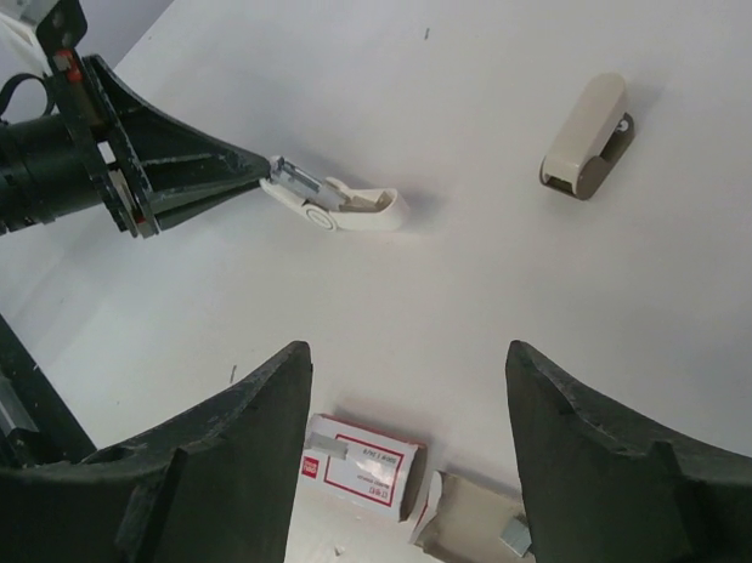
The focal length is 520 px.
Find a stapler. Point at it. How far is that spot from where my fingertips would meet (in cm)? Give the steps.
Where the fingertips would meet: at (408, 351), depth ≈ 14.9 cm
Stapler: at (598, 130), depth ≈ 27.7 cm
Ahead = object depth - fingertip depth = 27.7 - 14.9 = 12.8 cm
Right of the fingertips ≈ 9.9 cm
Down from the fingertips ≈ -10.3 cm
Total distance = √(ahead² + right² + down²) = √(12.8² + 9.9² + (-10.3)²) = 19.2 cm
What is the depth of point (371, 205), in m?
0.332
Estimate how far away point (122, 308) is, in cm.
42.1
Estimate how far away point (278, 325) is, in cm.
35.0
